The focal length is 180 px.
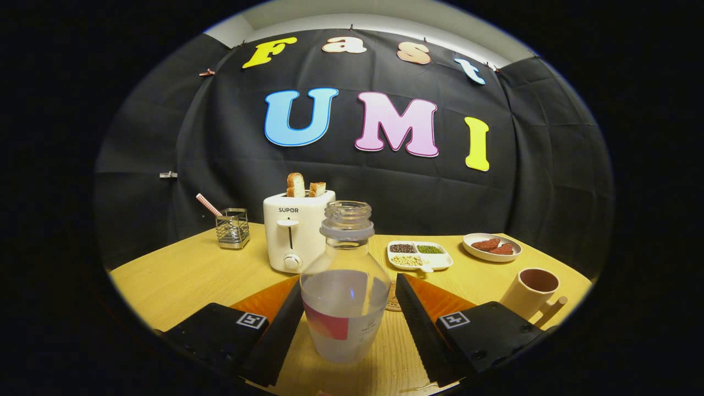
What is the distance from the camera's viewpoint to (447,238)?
0.556m

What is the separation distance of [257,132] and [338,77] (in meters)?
0.431

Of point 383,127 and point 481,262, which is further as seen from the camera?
point 383,127

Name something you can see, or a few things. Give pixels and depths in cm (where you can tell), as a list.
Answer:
- plate (491,247): 41.3 cm
- wire holder (232,227)
- round coaster (392,301)
- clear plastic bottle (345,286)
- beige cup (531,291)
- white toaster (296,231): 28.2 cm

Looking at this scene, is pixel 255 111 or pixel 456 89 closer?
pixel 255 111

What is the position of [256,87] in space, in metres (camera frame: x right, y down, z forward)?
(-0.464, -0.620, 0.547)

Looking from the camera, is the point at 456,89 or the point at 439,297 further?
the point at 456,89

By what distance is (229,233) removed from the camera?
36.1cm

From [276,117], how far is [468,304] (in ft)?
2.588

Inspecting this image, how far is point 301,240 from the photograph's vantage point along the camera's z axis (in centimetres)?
28.7

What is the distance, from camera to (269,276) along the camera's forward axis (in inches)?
11.04

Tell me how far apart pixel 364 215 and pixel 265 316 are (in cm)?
9.2

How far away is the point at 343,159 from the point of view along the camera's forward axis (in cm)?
63.2

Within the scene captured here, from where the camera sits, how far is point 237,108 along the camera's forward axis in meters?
0.549

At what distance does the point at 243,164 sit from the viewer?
1.931ft

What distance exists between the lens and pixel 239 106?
550 mm

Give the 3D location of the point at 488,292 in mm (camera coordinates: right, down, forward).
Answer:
(241, 185, 227)

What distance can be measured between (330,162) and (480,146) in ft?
2.334
